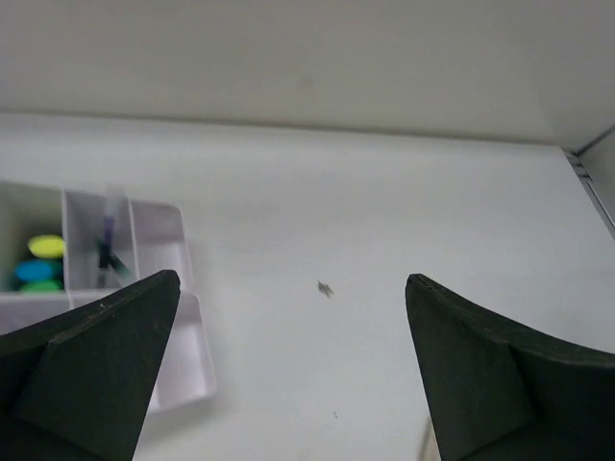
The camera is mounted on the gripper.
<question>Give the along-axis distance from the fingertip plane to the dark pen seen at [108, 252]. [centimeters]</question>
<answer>Roughly 13.2 centimeters.</answer>
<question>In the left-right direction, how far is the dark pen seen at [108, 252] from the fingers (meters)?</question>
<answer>Left: 0.182 meters.</answer>
